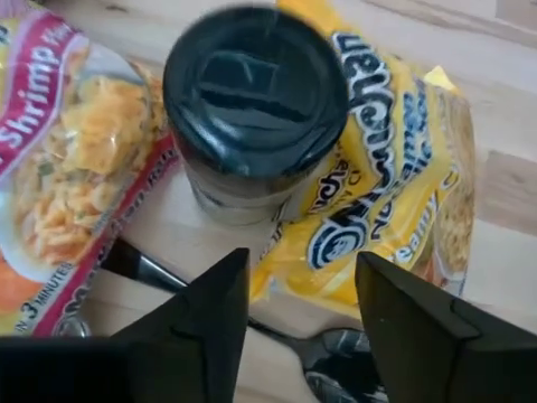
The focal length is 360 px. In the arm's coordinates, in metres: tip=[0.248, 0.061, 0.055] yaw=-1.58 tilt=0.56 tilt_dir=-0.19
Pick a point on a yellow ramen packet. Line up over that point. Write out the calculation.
Yellow ramen packet: pixel (388, 178)
Going straight down, the gripper lands at: (303, 265)
Gap right in the image ≈ 0.029 m
Gap up in the image ≈ 0.028 m
Image right, in the arm's axes = (cos(yaw), sin(yaw)) = (cos(-1.58), sin(-1.58)) = (-0.009, -1.000)
Image up, in the arm's axes = (-sin(yaw), cos(yaw)) = (1.000, -0.009)
Move = gap right * image right + gap up * image up = 0.029 * (-0.009, -1.000) + 0.028 * (1.000, -0.009) = (0.028, -0.029) m
New position = tip + move = (0.248, 0.061) + (0.028, -0.029) = (0.276, 0.032) m
Length of the move = sqrt(0.028^2 + (-0.029)^2) = 0.040 m
Lined up already (within 0.02 m)? 0.040 >= 0.02, so no
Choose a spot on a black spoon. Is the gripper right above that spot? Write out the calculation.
Black spoon: pixel (282, 335)
Going straight down, the gripper lands at: (303, 265)
Gap right in the image ≈ 0.004 m
Gap up in the image ≈ -0.032 m
Image right, in the arm's axes = (cos(yaw), sin(yaw)) = (cos(-1.58), sin(-1.58)) = (-0.009, -1.000)
Image up, in the arm's axes = (-sin(yaw), cos(yaw)) = (1.000, -0.009)
Move = gap right * image right + gap up * image up = 0.004 * (-0.009, -1.000) + (-0.032) * (1.000, -0.009) = (-0.032, -0.004) m
New position = tip + move = (0.248, 0.061) + (-0.032, -0.004) = (0.216, 0.057) m
Length of the move = sqrt((-0.032)^2 + (-0.004)^2) = 0.032 m
Lined up (within 0.02 m)? 0.032 >= 0.02, so no
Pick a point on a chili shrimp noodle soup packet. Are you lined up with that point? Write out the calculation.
Chili shrimp noodle soup packet: pixel (19, 168)
Going straight down, the gripper lands at: (303, 265)
Gap right in the image ≈ -0.098 m
Gap up in the image ≈ 0.034 m
Image right, in the arm's axes = (cos(yaw), sin(yaw)) = (cos(-1.58), sin(-1.58)) = (-0.009, -1.000)
Image up, in the arm's axes = (-sin(yaw), cos(yaw)) = (1.000, -0.009)
Move = gap right * image right + gap up * image up = -0.098 * (-0.009, -1.000) + 0.034 * (1.000, -0.009) = (0.035, 0.098) m
New position = tip + move = (0.248, 0.061) + (0.035, 0.098) = (0.283, 0.159) m
Length of the move = sqrt(0.035^2 + 0.098^2) = 0.104 m
Lined up (within 0.02 m)? 0.104 >= 0.02, so no
